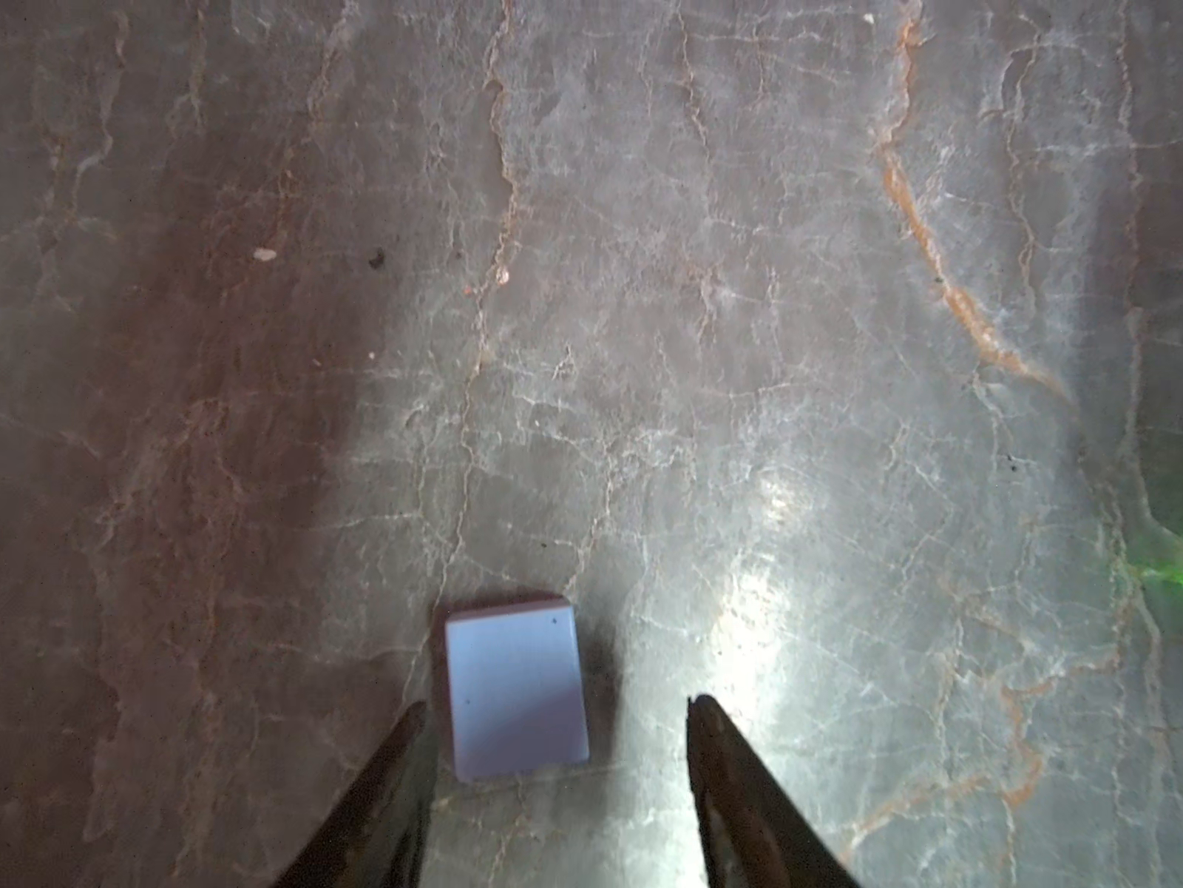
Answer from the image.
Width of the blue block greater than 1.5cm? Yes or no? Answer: yes
